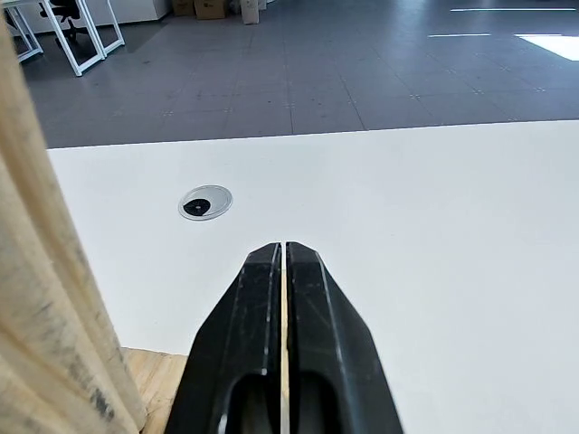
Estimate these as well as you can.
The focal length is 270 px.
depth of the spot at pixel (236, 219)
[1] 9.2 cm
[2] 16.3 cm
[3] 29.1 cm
3
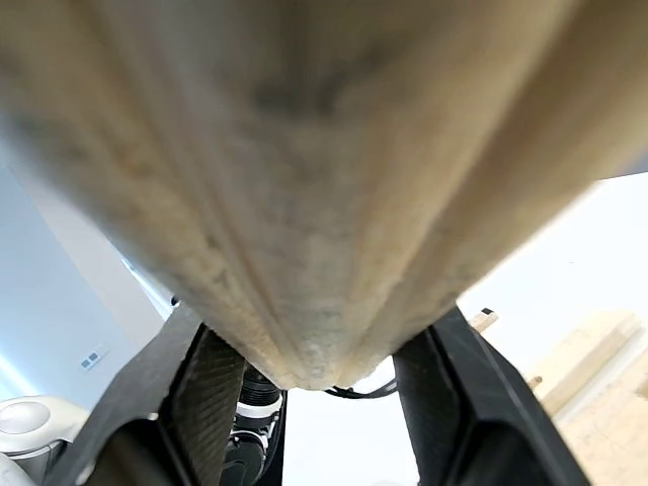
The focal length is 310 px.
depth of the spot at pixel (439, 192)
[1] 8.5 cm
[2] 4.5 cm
2
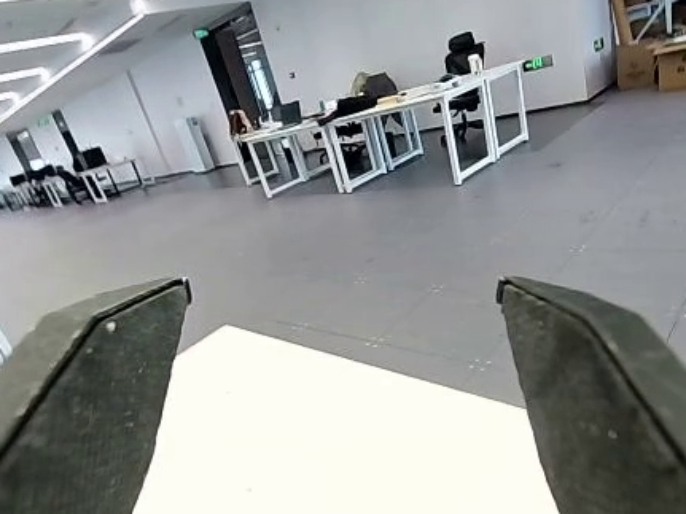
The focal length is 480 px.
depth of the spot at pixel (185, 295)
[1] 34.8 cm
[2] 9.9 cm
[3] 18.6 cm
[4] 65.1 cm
2
